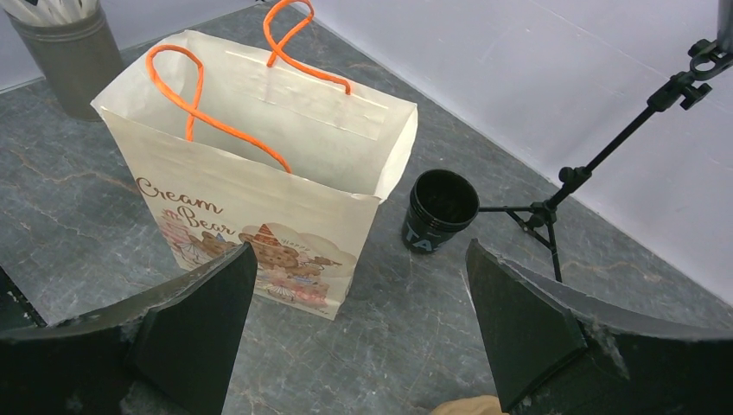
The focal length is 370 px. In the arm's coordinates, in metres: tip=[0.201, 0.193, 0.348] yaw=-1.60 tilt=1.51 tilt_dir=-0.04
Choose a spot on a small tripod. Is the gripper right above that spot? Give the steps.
Small tripod: at (704, 52)
Where the gripper would land: (306, 395)
Error right in the picture ≈ 0.344 m
Error up in the picture ≈ 0.263 m
Picture right, in the arm's axes = (cos(yaw), sin(yaw)) = (cos(-1.60), sin(-1.60)) = (-0.029, -1.000)
Picture up, in the arm's axes = (-sin(yaw), cos(yaw)) = (1.000, -0.029)
Move = error right × picture right + error up × picture up = 0.344 × (-0.029, -1.000) + 0.263 × (1.000, -0.029) = (0.253, -0.352) m
New position = tip + move = (0.201, 0.193) + (0.253, -0.352) = (0.454, -0.159) m
Distance to move = √(0.253² + (-0.352)²) = 0.433 m
Lined up (within 0.02 m)? 0.433 ≥ 0.02, so no
